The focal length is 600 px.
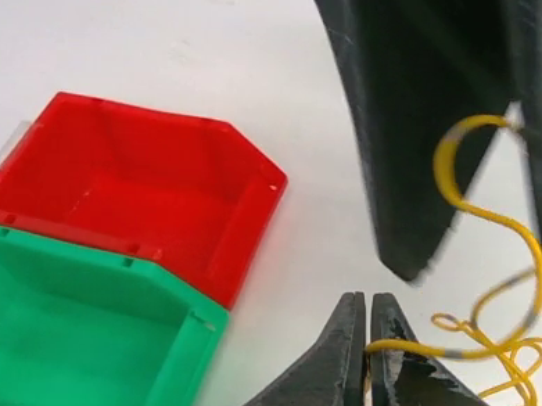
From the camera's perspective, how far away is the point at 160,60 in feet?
2.025

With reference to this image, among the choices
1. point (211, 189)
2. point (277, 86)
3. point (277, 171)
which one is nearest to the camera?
point (277, 171)

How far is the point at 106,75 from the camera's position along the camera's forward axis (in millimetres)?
613

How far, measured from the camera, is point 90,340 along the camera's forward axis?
450mm

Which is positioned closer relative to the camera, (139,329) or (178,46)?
(139,329)

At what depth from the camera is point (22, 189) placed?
464mm

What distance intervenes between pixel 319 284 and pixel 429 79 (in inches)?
12.47

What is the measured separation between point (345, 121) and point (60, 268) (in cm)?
26.4

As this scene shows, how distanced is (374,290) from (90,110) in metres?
0.253

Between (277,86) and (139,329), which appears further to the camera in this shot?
(277,86)

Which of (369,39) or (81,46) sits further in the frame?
(81,46)

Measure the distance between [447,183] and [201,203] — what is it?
1.235 ft

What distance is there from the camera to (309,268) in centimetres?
45.7

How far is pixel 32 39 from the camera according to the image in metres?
0.660

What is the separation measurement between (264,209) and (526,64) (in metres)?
0.370

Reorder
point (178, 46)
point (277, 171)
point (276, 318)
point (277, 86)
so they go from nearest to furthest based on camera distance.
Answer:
point (276, 318), point (277, 171), point (277, 86), point (178, 46)

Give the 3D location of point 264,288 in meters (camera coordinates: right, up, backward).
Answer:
(-0.003, -0.064, -0.453)

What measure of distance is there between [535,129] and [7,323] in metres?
0.451

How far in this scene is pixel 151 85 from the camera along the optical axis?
0.599 metres

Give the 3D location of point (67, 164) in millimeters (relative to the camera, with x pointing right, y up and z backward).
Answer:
(-155, 29, -502)

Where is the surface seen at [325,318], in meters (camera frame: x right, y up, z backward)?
(0.040, -0.083, -0.432)

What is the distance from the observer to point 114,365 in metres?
0.436

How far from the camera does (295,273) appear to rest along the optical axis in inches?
17.98
